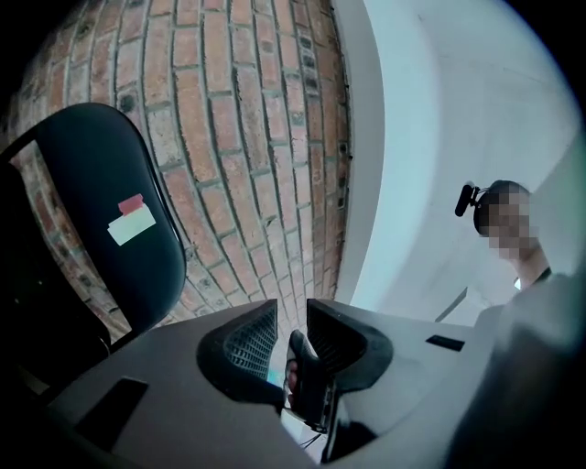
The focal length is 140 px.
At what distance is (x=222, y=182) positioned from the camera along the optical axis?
0.837 ft

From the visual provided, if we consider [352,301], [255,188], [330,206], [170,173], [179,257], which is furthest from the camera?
[352,301]

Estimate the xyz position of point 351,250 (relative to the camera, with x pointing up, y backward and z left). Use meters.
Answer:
(-0.076, -0.526, -0.241)

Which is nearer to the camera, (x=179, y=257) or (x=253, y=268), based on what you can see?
(x=179, y=257)

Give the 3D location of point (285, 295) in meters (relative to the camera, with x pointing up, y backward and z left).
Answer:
(-0.256, -0.527, 0.022)

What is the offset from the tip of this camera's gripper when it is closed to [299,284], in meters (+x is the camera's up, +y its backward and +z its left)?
(-0.165, -0.441, -0.030)

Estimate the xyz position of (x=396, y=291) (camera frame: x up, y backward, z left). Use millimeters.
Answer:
(-1075, -2014, -1876)

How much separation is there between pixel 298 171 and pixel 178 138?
0.27 metres

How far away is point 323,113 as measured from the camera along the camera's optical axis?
30.2cm

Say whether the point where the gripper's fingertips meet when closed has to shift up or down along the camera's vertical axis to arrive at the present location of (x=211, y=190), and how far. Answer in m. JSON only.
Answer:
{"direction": "up", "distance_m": 0.134}

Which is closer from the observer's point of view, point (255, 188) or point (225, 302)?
point (255, 188)

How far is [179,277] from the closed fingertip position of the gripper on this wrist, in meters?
0.26

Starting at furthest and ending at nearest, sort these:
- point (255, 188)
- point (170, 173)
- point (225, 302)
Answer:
point (225, 302)
point (255, 188)
point (170, 173)

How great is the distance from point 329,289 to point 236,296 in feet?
1.75

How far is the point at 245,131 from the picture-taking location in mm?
236

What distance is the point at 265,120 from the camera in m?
0.24

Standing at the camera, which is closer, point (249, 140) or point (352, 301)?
point (249, 140)

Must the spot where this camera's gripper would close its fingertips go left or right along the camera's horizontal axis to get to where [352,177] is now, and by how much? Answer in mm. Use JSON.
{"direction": "right", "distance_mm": 193}

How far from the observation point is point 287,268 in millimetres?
469

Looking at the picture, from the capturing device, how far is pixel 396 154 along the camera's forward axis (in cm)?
31.5

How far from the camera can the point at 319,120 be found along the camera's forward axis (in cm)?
30.6

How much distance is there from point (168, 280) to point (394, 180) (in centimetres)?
64.0

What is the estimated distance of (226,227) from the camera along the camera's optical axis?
0.30 metres

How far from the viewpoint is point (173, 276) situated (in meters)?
0.21

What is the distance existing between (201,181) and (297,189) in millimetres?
228

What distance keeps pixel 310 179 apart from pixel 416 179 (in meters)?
0.60

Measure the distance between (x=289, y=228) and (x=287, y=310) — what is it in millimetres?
426
